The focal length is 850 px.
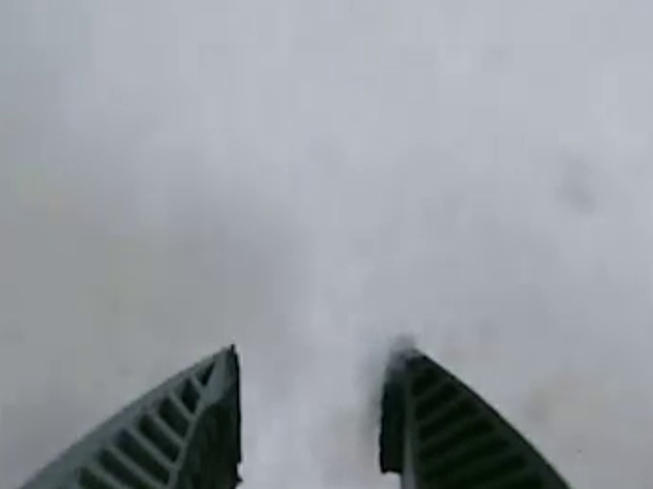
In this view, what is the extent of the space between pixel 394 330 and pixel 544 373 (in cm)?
2.9

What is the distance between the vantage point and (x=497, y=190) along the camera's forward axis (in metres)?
0.169

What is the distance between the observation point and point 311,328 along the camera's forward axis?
16.4 centimetres

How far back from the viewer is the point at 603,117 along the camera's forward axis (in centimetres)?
17.2

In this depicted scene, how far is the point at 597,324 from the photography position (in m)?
0.165

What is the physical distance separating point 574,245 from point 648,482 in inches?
1.79

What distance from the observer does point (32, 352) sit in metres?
0.162

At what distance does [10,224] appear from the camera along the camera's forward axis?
6.53 inches

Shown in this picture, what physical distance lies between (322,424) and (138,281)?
4.5cm

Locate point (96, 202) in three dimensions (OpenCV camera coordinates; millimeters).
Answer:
(-46, -8, 167)

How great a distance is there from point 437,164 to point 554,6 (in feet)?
0.135

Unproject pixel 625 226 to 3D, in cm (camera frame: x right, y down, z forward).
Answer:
(5.8, -0.4, 16.8)

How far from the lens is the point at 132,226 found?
0.545 ft

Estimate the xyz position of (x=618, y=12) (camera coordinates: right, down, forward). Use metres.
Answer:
(0.059, -0.047, 0.176)

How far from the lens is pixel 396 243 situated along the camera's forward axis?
16.7cm

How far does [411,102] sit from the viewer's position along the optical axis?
172 millimetres

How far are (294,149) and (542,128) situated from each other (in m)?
0.050

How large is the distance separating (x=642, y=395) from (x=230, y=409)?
82 millimetres
